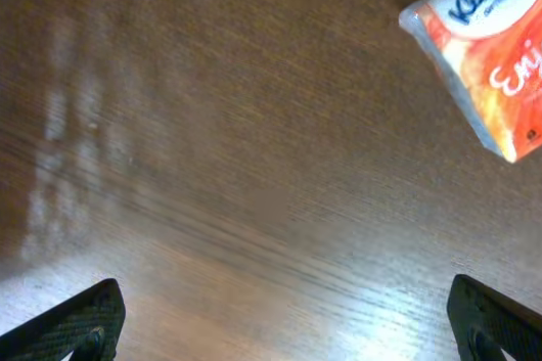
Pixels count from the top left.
[INFO] alignment offset from the tool axis to the packet seen at column 517, row 47: Right by 8.2 cm, up by 6.3 cm
